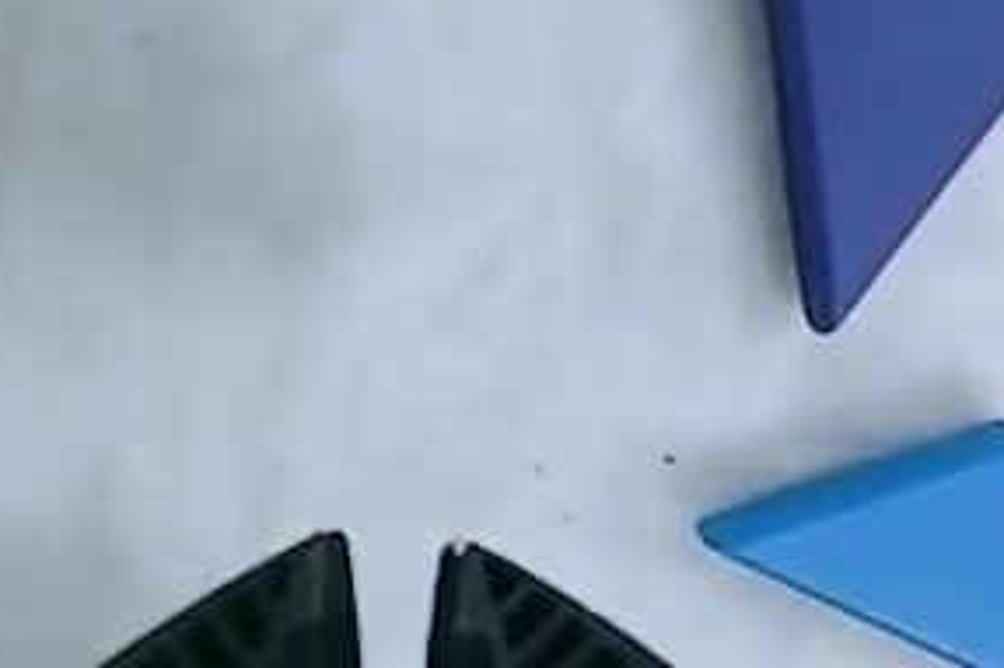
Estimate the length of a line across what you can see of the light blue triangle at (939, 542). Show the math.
Real span ≈ 2.4 cm
Edge pixels: (896, 634), (996, 422)
Span in pixels = √((996 - 896)² + (634 - 422)²) = 234 px
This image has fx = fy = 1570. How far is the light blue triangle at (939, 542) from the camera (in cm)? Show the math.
Depth = focal length · real span / span in pixels = 1570 · 2.4 / 234 = 16.1 cm
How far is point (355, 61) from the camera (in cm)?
15.6
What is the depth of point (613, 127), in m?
0.158
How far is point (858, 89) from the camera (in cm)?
15.1
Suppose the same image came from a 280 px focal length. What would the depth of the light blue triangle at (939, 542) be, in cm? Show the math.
Depth = focal length · real span / span in pixels = 280 · 2.4 / 234 = 2.9 cm
